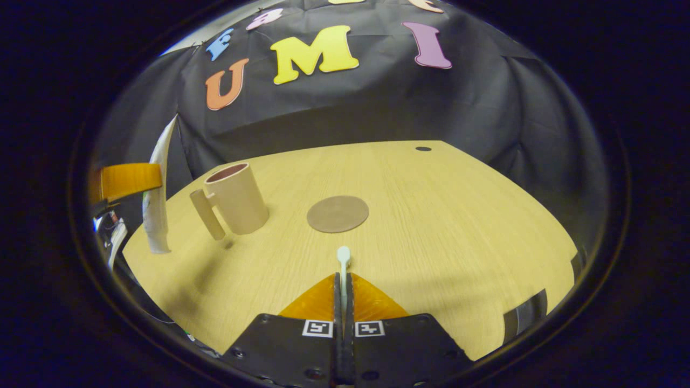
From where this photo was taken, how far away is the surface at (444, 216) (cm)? approximately 20.7cm
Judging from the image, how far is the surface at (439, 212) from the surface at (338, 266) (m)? approximately 0.159m
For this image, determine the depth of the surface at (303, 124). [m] approximately 0.600m
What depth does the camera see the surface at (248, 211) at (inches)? approximately 8.4in
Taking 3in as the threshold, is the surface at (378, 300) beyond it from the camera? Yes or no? yes
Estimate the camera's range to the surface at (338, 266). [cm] approximately 16.4cm
